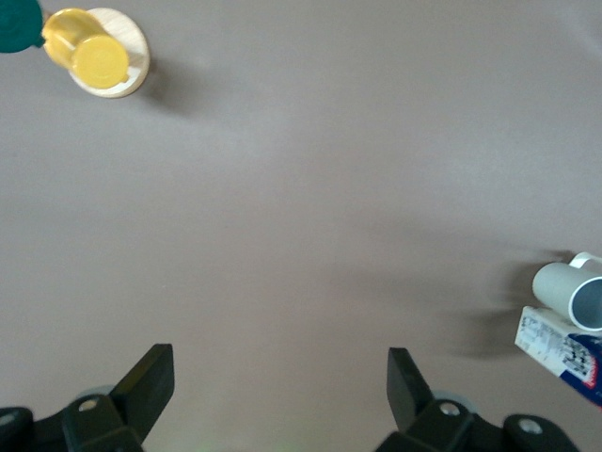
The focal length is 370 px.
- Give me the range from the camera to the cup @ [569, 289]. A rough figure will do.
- 54cm.
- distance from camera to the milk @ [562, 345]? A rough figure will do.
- 54cm.
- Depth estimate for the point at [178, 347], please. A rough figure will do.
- 65cm.
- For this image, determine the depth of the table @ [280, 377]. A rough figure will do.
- 66cm.
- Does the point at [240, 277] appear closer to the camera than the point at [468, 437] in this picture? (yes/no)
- No.
